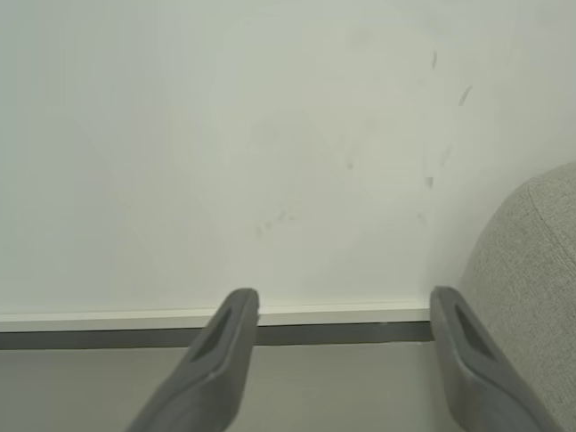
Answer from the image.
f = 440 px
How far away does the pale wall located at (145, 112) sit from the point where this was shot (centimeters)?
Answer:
50.4 centimeters.
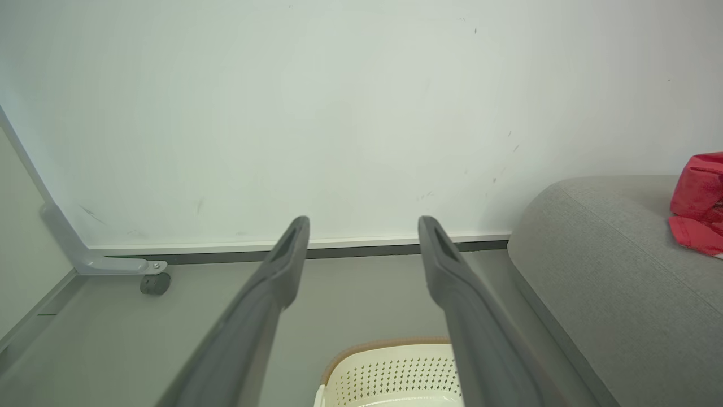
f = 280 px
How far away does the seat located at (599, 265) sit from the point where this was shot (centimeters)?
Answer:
47.1 centimeters.
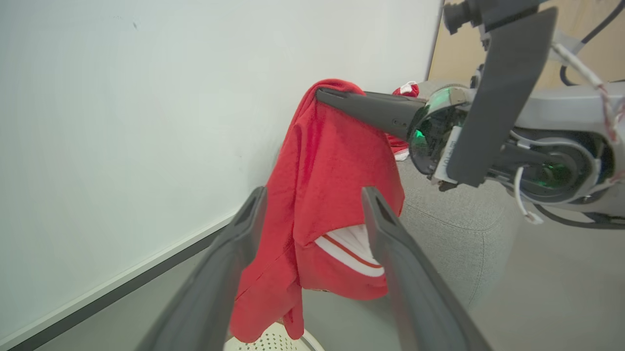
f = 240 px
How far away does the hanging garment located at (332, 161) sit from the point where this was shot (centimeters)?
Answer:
20.2 centimeters.
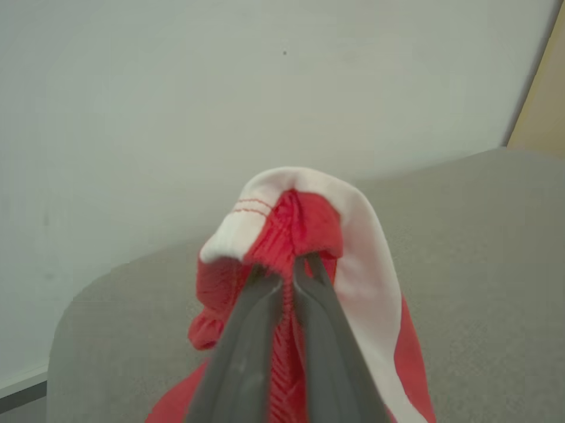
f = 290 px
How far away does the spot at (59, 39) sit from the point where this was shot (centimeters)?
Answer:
31.9 centimeters.
